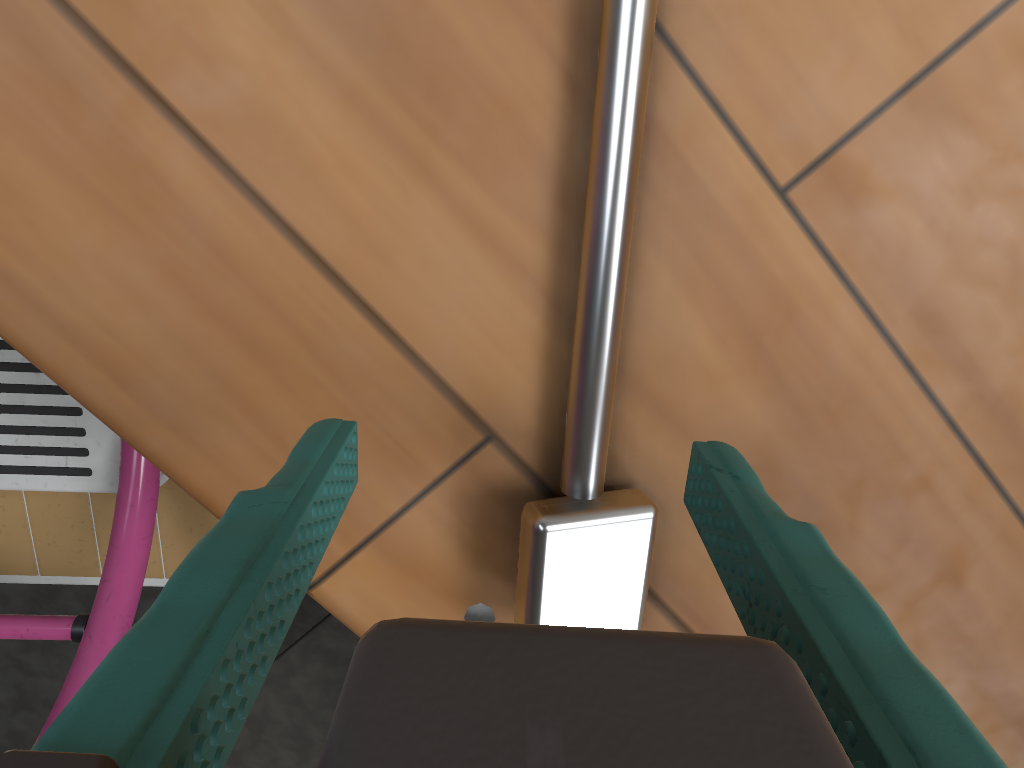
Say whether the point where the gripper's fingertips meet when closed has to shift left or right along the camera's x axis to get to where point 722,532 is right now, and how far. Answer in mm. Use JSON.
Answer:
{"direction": "right", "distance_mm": 41}

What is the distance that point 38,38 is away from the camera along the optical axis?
20.8cm

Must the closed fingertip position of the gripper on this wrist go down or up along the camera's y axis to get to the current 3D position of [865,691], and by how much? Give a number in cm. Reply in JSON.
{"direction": "down", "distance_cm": 2.1}

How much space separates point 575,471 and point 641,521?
0.097ft

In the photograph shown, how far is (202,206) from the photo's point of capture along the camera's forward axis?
0.737ft

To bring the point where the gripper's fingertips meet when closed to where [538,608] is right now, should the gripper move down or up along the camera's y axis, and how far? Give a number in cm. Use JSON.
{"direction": "down", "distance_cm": 6.0}

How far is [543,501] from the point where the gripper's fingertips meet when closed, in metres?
0.077

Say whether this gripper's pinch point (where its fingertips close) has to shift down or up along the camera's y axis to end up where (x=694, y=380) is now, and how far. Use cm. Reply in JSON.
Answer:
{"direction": "up", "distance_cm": 2.0}

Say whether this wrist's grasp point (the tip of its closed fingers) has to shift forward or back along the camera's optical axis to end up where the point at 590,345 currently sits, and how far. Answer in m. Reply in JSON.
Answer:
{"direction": "forward", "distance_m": 0.058}

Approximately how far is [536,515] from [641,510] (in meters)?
0.039

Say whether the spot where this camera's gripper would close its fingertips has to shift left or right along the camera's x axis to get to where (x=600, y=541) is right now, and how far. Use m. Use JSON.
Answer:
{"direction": "right", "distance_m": 0.028}

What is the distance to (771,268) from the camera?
0.233m

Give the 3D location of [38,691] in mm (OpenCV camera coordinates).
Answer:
(-930, 604, 1333)

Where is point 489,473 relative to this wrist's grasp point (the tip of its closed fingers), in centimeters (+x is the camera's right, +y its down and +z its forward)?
(-1.1, 1.5, 9.0)

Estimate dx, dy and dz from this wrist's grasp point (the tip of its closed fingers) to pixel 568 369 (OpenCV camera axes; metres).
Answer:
(0.018, -0.024, 0.077)

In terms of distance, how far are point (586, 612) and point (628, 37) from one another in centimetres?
19.0

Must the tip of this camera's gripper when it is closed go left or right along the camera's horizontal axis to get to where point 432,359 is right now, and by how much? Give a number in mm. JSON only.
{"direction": "left", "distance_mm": 31}

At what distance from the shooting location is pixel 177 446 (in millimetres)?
253

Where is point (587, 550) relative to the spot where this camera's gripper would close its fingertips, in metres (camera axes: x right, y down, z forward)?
(0.024, 0.039, 0.071)

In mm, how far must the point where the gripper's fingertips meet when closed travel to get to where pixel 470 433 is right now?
87
